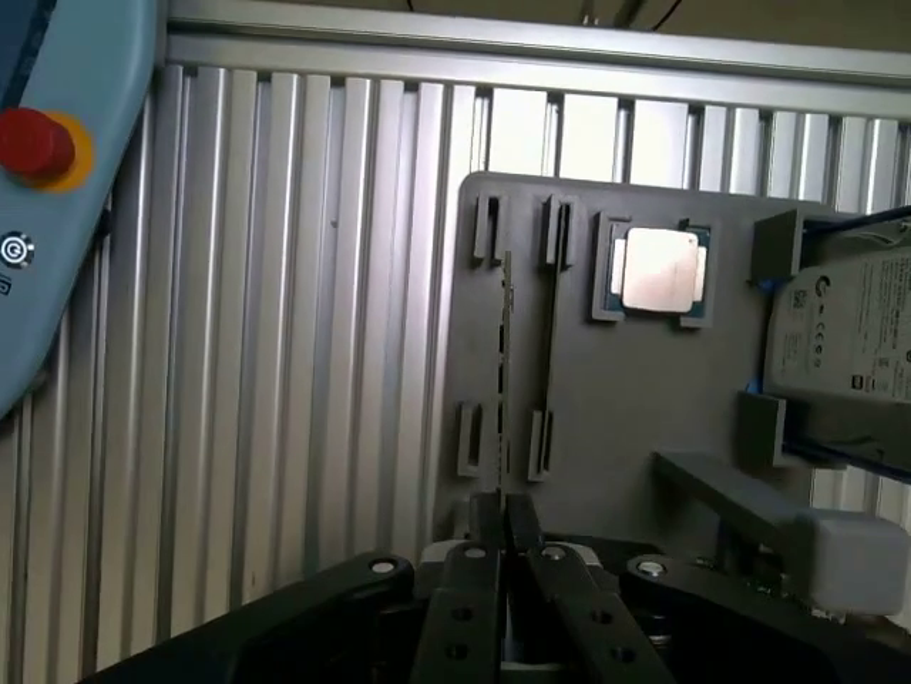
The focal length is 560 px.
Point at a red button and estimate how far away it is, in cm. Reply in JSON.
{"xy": [36, 146], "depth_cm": 24.1}
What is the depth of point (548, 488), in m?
0.304
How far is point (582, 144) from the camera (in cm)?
30.9
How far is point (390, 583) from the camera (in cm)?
9.7
